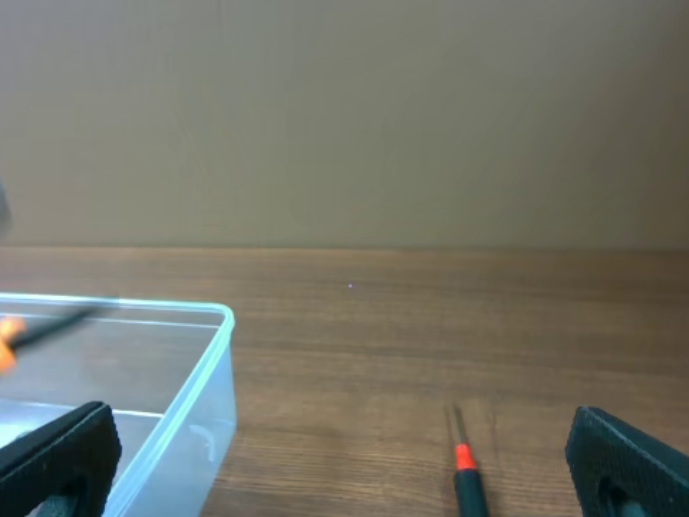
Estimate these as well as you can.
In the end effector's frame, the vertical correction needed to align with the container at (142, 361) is 5.5 in down.
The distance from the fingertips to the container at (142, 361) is 11.5 in.
